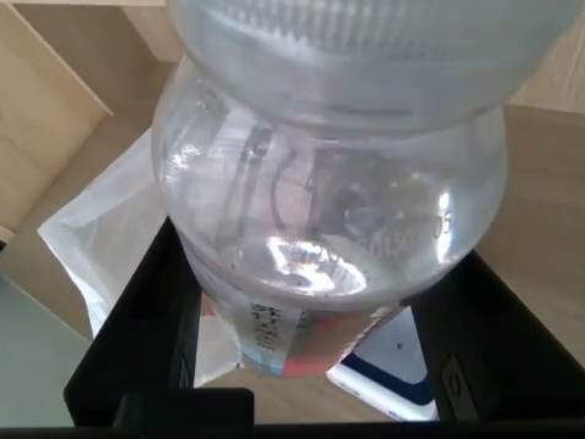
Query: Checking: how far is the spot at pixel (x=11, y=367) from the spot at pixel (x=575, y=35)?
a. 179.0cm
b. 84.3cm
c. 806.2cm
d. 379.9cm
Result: a
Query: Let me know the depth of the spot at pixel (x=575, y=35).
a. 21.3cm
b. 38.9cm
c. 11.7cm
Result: b
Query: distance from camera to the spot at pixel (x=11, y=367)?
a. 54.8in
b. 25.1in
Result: a
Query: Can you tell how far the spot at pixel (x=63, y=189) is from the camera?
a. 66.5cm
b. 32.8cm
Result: a
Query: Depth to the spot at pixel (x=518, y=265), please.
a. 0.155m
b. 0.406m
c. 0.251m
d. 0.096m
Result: b
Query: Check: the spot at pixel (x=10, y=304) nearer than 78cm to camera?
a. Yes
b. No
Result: b
